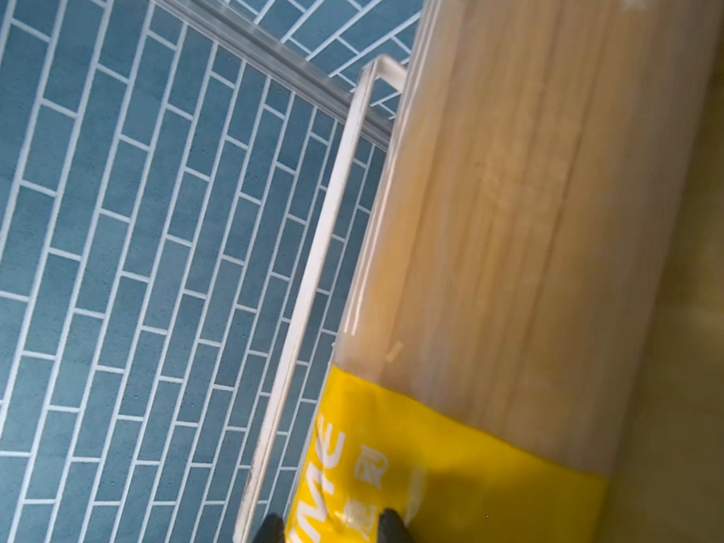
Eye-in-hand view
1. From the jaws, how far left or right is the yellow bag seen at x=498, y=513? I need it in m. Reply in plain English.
The arm's lateral step to align the jaws with the yellow bag seen at x=498, y=513 is 0.037m to the right.
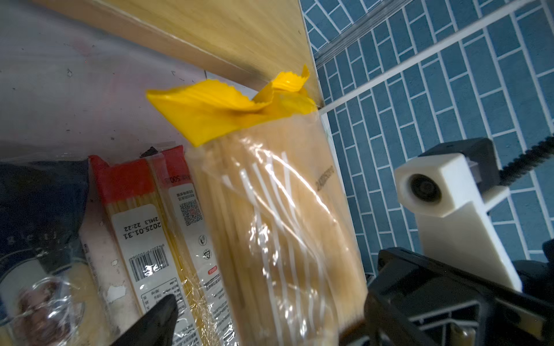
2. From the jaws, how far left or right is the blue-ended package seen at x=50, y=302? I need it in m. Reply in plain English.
The arm's lateral step to align the jaws with the blue-ended package seen at x=50, y=302 is 0.143m to the left.
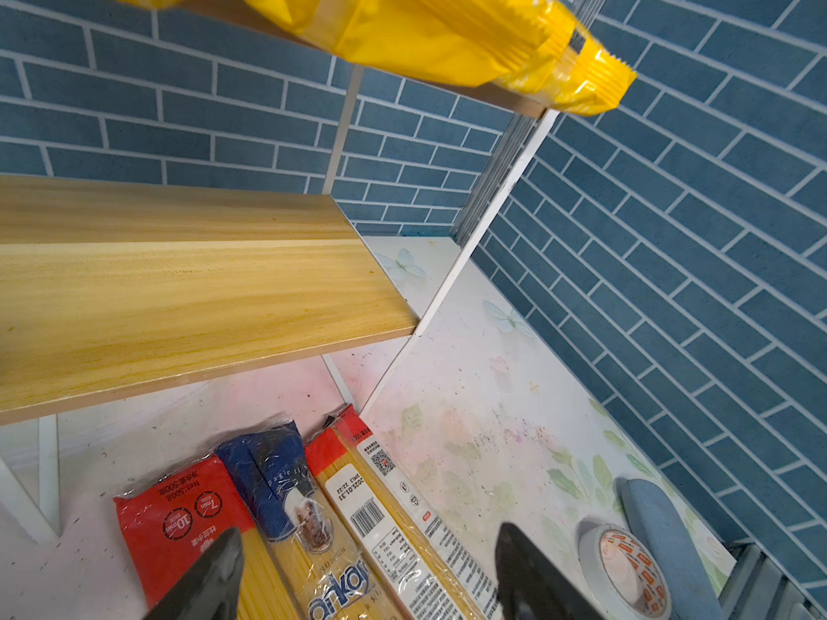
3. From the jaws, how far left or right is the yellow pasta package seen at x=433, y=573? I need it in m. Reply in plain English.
The arm's lateral step to align the jaws with the yellow pasta package seen at x=433, y=573 is 0.058m to the right.
